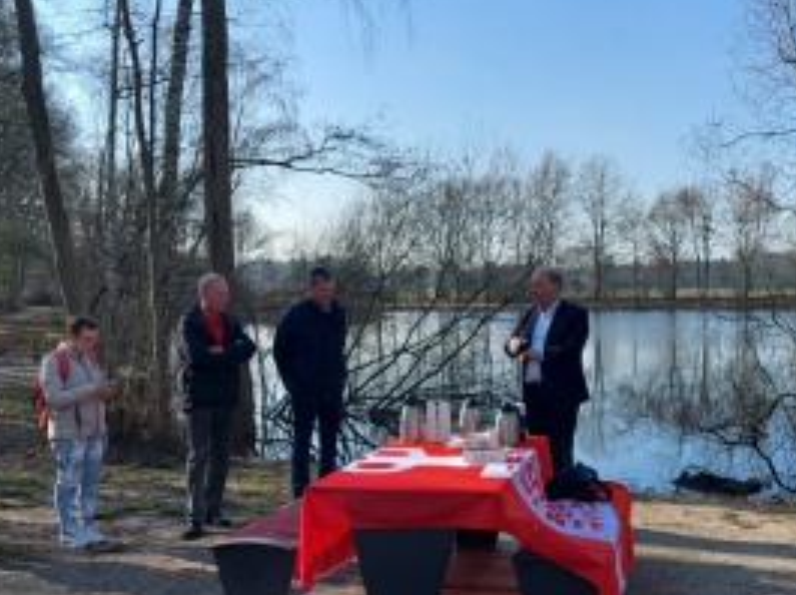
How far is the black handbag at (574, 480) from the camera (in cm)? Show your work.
Opposite edges: (544, 488), (611, 492)
Actual size ~ 34.8 cm
Size in pixels = sqrt((611 - 544)**2 + (492 - 488)**2) = 67 px
Focal length ~ 1030 px
Depth = focal length * actual size / size in pixels = 1030 * 34.8 / 67 = 535.0 cm
